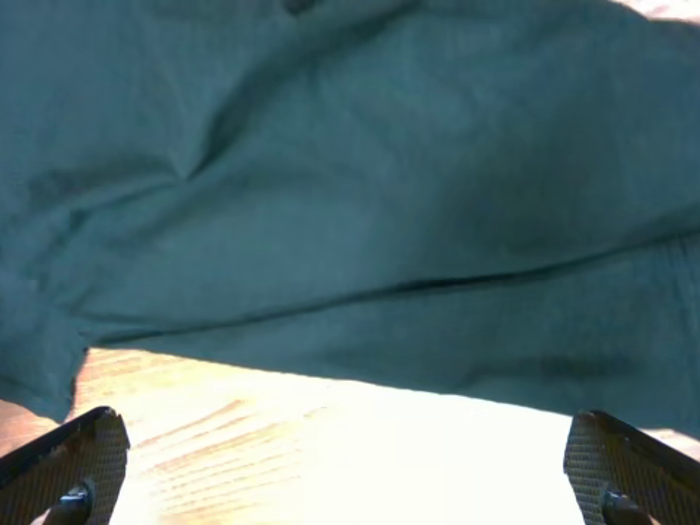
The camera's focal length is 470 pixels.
point 171,94 vs point 407,45 closest ... point 407,45
camera depth of point 31,64 ... 29.3 cm
range to point 234,73 ... 26.3 cm
more distant of point 120,477 / point 158,145 ... point 158,145
dist point 120,477 to point 320,448 ... 23.9 cm
lens-to-point 320,448 distance ... 31.8 cm
line length point 158,145 to point 31,64 ... 10.0 cm
